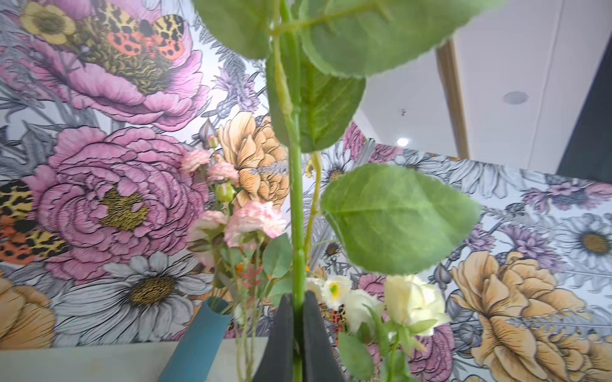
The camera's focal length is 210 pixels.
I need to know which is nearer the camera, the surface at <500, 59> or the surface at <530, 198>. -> surface at <530, 198>
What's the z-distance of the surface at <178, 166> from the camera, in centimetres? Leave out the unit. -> 55
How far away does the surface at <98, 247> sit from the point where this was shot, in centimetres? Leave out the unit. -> 49
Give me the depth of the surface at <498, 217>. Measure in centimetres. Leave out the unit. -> 66
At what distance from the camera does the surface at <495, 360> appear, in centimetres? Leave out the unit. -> 55
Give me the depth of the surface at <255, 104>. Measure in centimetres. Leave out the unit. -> 65
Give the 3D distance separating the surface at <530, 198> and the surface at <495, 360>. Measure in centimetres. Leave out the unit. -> 43
